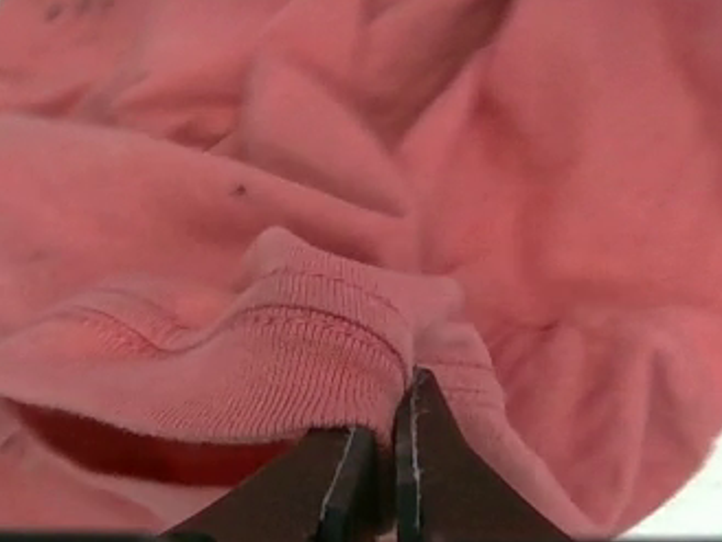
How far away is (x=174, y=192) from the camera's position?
24.6cm

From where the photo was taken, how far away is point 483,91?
9.47 inches

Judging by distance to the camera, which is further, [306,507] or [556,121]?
[556,121]

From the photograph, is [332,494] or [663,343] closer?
[332,494]

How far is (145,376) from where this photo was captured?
0.510ft

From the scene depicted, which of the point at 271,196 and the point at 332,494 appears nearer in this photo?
the point at 332,494

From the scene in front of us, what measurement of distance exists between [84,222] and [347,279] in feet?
0.424

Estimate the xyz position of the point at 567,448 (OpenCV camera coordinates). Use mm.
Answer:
(54, 46, 219)

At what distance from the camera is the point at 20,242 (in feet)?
0.808

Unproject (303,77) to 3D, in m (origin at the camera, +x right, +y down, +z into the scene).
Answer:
(-0.016, -0.054, 0.244)

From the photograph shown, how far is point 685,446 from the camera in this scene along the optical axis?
0.222 metres

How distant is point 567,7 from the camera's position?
0.233 metres

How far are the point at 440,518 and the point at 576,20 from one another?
0.603 feet

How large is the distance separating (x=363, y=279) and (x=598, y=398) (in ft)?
0.339

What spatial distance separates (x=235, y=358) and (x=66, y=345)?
4.7 centimetres

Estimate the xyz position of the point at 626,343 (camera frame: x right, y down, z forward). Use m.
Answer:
(0.071, 0.019, 0.225)

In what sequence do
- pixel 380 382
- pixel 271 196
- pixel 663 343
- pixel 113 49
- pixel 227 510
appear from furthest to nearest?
pixel 113 49 → pixel 271 196 → pixel 663 343 → pixel 380 382 → pixel 227 510

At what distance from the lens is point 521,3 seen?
23.5 centimetres

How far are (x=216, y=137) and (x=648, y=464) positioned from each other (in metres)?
0.154

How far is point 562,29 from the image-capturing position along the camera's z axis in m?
0.233

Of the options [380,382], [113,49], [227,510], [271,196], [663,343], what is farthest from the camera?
[113,49]

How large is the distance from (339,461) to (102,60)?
21.4 cm

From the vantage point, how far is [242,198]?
24.4cm
